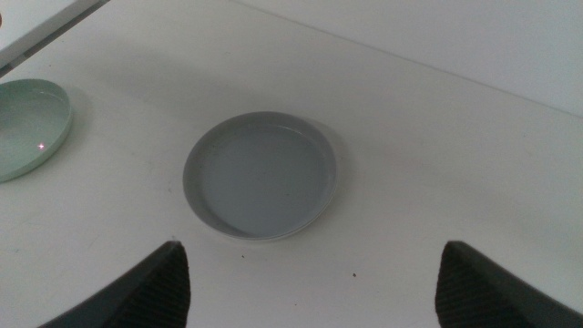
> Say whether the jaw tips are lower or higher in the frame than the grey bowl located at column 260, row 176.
lower
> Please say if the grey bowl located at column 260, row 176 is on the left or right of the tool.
left
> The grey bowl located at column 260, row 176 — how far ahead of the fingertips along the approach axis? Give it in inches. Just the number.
14.6
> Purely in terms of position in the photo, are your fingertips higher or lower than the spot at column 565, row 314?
higher
